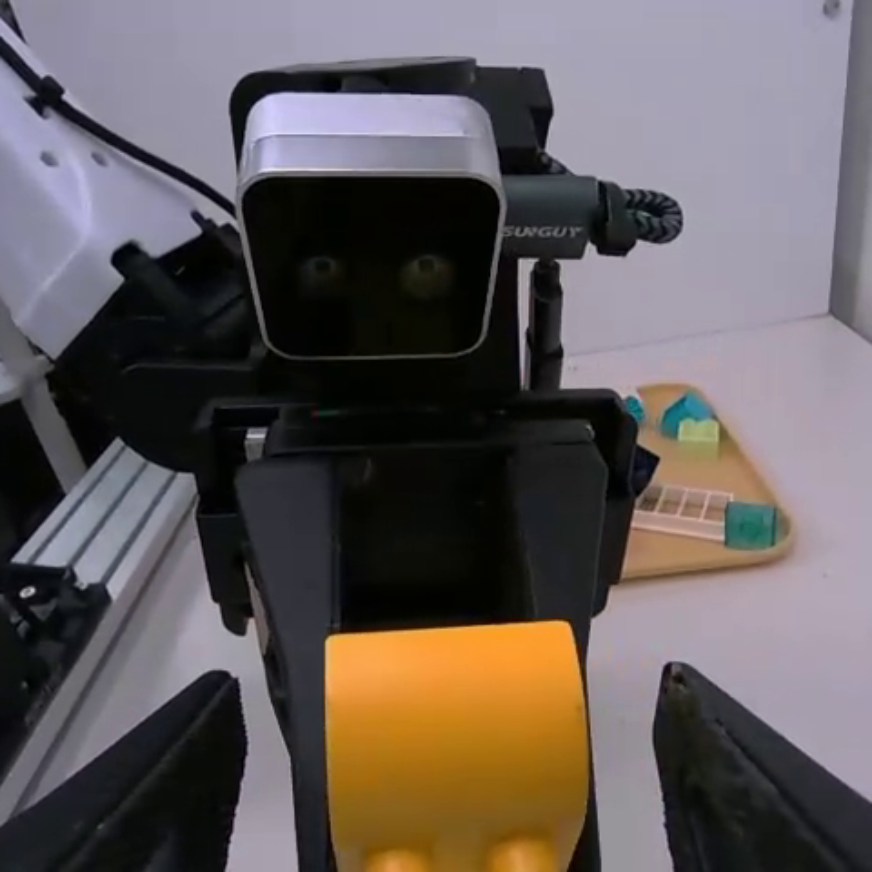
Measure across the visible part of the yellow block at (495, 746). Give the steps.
Physical size ≈ 3.1 cm
Edges: (327, 746), (587, 746)
Apparent size = 587 - 327 = 260 px
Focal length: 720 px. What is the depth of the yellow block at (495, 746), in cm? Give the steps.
Depth = focal length * physical size / apparent size = 720 * 3.1 / 260 = 8.6 cm
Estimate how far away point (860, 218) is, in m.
0.752
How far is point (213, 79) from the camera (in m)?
0.670
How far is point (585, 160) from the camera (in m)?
0.717
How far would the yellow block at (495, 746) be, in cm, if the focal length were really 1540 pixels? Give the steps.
Depth = focal length * physical size / apparent size = 1540 * 3.1 / 260 = 18.4 cm
